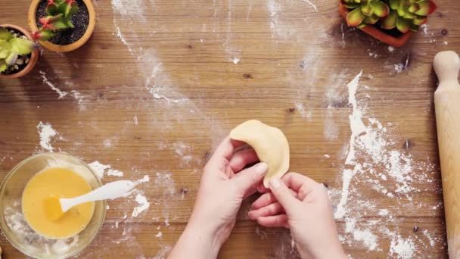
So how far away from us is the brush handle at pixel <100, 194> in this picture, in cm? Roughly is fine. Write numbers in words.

one hundred five centimetres

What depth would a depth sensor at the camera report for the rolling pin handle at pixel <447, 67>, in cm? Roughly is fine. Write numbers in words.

one hundred eleven centimetres

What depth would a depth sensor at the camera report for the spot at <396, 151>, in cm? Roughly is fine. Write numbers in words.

one hundred fourteen centimetres

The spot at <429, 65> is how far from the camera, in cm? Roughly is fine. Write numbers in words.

one hundred fourteen centimetres

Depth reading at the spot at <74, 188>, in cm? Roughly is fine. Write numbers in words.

one hundred eleven centimetres

